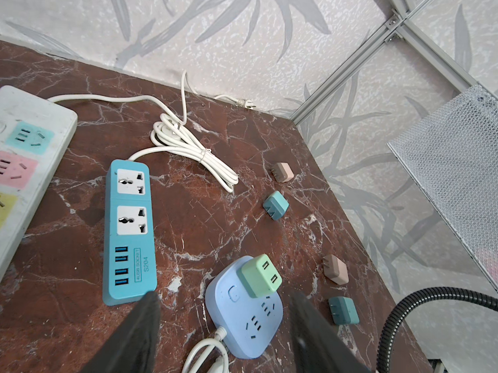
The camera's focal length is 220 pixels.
**Question:** A curtain drawn across the picture starting from the left side would cover which first, the pale blue socket block @ (30, 137) or the teal power strip?
**Answer:** The pale blue socket block.

**Question:** If someone behind the camera can't find the pale blue socket block @ (30, 137), should I say check to the right or left of the teal power strip?
**Answer:** Left.

